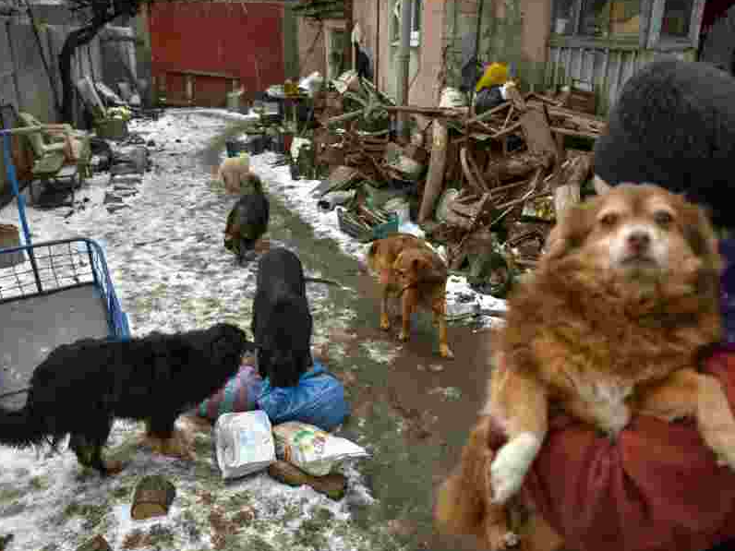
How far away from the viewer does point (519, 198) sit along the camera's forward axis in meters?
7.98

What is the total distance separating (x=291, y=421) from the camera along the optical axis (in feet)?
14.9

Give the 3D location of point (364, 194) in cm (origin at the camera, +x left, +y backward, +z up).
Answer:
(5, -1022, 146)

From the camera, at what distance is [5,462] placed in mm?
4266

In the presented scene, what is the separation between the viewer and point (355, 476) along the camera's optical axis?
4.26m

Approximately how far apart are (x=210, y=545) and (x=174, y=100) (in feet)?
81.2

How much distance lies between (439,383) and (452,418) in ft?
1.82

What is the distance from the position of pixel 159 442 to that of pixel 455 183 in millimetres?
6383

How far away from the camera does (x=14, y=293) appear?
6.91 m

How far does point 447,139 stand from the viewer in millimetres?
9044

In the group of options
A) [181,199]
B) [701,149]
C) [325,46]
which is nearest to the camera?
[701,149]

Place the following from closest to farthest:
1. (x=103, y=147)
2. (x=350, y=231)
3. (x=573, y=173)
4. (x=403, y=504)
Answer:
(x=403, y=504) < (x=573, y=173) < (x=350, y=231) < (x=103, y=147)

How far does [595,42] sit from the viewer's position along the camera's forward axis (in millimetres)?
8557

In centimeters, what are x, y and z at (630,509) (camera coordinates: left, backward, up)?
(-52, -109, -47)

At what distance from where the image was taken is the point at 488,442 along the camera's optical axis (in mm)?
1460

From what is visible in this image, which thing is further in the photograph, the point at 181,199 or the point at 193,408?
the point at 181,199

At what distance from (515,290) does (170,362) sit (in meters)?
3.13

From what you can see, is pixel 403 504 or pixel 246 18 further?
pixel 246 18

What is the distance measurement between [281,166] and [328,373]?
9697mm

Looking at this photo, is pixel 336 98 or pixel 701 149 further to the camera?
pixel 336 98

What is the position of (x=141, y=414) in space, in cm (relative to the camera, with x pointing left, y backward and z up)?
(162, -409, -101)

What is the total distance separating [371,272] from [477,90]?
434cm

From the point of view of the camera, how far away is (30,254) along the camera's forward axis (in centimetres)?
544
